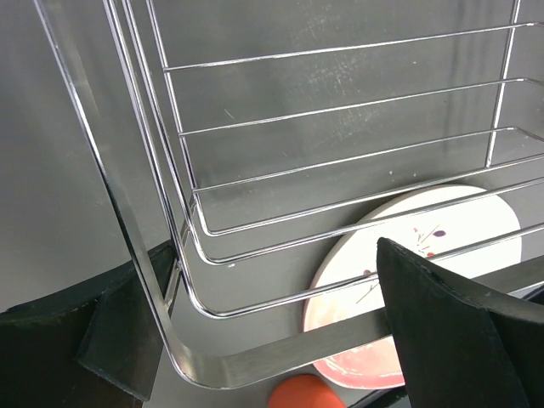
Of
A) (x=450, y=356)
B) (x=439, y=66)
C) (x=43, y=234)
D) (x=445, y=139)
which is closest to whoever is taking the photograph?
(x=450, y=356)

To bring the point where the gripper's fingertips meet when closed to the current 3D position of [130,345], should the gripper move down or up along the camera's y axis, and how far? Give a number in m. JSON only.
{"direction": "down", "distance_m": 0.023}

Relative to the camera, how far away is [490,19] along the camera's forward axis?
20.8cm

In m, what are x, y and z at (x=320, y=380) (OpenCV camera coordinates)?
(0.040, 0.160, 0.300)

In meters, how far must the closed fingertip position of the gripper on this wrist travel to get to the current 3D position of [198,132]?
0.084

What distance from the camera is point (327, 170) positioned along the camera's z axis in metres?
0.221

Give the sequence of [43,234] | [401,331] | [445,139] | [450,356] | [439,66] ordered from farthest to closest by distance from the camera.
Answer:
[445,139] → [439,66] → [43,234] → [401,331] → [450,356]

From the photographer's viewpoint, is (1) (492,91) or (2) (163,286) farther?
(1) (492,91)

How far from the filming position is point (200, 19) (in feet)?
0.541

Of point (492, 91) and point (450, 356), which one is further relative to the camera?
point (492, 91)

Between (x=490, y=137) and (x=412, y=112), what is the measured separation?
0.251 ft

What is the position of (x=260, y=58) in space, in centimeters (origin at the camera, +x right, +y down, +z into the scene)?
(-0.9, -8.0, 18.0)

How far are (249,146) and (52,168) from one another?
4.20 inches

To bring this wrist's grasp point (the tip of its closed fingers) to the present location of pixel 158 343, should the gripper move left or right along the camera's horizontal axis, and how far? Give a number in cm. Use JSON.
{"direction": "left", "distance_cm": 4.4}

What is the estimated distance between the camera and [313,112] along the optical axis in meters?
0.200

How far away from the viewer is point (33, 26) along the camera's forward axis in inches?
5.83

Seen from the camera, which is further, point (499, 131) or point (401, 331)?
point (499, 131)

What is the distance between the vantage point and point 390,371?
31.9 centimetres

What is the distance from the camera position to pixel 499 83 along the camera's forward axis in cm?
23.0

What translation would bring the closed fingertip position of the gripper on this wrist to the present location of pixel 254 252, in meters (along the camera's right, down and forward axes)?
(-0.016, 0.013, 0.073)

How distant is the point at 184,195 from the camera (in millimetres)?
191

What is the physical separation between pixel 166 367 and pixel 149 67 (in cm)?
21.3

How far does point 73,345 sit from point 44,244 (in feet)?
0.479

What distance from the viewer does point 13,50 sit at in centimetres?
15.0

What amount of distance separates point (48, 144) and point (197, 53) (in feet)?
0.295

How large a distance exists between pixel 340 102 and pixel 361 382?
0.257 metres

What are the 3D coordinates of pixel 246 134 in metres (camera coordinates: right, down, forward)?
(-0.017, -0.041, 0.196)
